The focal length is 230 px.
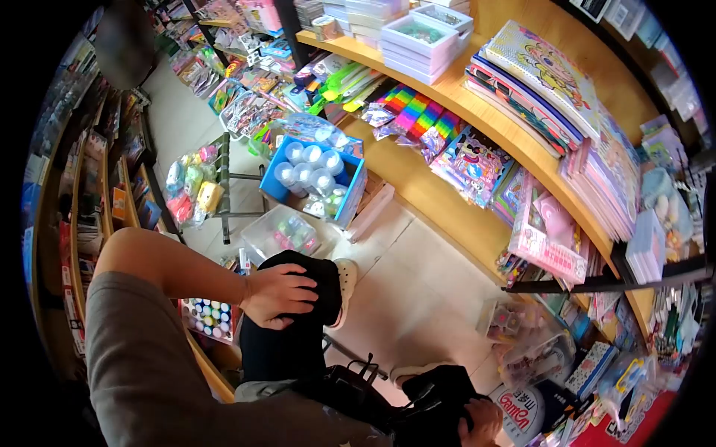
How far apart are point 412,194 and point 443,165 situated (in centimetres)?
35.6

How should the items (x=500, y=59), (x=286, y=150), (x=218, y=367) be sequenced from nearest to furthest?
(x=500, y=59), (x=286, y=150), (x=218, y=367)

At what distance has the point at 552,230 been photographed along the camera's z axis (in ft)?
1.13

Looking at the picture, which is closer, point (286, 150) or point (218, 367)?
point (286, 150)

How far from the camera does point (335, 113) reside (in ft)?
2.52

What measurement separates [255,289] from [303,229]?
51.7 cm

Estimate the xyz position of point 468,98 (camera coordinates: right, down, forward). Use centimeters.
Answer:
(15.4, -20.1, 30.3)

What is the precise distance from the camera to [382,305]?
2.687 feet

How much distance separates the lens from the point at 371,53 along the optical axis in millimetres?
338

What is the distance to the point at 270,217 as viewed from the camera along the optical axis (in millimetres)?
831

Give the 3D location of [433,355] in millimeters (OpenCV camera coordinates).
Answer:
(245, 521, 777)

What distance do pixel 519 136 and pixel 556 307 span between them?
0.78 metres

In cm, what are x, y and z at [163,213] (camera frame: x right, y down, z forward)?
(-110.4, -5.4, 84.2)

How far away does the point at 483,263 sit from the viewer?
0.77 meters

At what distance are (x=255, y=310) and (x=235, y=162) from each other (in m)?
0.90

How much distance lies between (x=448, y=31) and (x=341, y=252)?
76.2cm

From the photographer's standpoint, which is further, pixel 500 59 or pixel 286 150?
pixel 286 150

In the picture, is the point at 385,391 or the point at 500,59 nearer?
the point at 500,59

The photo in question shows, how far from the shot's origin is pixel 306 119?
443mm

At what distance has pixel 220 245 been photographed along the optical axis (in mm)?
839

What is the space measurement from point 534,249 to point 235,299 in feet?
1.69

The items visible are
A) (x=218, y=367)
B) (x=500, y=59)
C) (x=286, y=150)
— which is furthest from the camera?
(x=218, y=367)

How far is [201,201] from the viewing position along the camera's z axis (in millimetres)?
521
